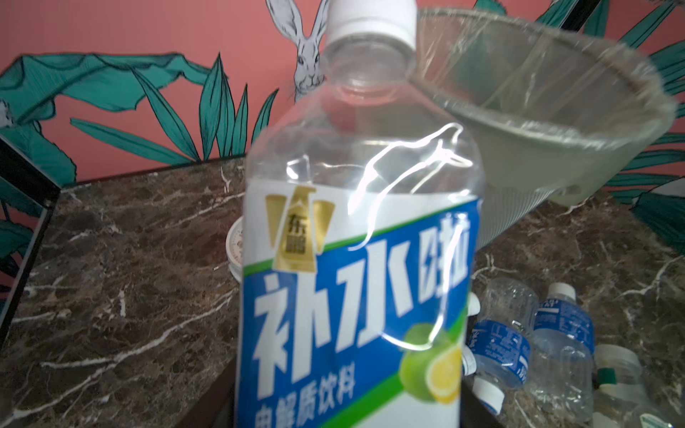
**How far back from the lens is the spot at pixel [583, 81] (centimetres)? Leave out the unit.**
27.6

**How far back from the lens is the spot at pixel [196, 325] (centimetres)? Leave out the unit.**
33.8

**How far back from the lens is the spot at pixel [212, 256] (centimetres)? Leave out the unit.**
39.7

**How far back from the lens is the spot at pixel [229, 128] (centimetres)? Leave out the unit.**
51.7

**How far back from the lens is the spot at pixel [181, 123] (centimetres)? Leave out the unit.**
47.6

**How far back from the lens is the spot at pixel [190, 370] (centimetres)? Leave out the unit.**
7.3

